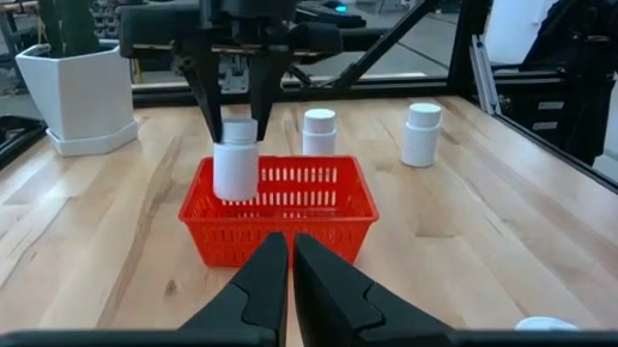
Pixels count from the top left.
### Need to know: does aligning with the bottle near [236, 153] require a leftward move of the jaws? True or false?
true

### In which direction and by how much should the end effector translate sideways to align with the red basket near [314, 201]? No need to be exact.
Looks like 0.05 metres to the right.

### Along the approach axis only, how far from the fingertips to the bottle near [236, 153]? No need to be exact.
Close to 0.22 metres.

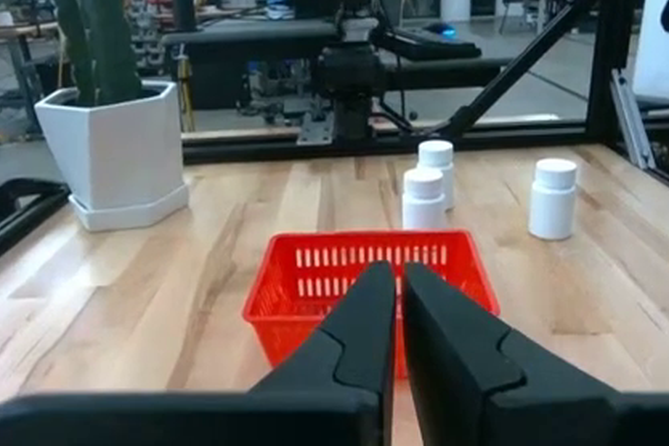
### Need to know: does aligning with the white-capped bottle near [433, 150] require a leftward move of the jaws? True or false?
false

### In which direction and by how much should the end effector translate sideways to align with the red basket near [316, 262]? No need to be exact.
Looks like 0.04 metres to the left.

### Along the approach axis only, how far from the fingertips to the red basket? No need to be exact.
Close to 0.26 metres.

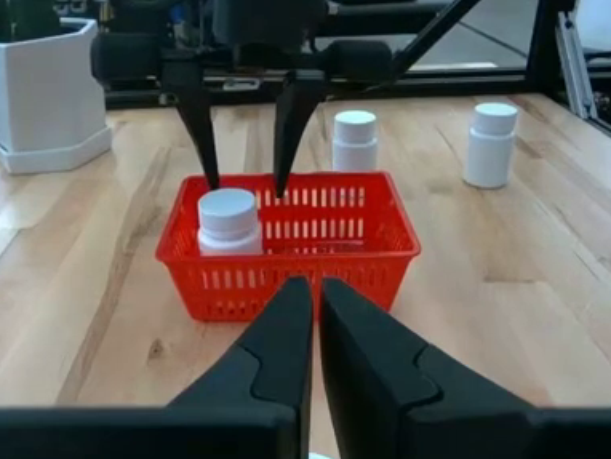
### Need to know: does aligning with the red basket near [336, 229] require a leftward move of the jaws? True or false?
false

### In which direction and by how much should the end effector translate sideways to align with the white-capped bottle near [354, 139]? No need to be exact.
Looks like 0.06 metres to the right.

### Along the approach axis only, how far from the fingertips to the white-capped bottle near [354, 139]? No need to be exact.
Close to 0.35 metres.

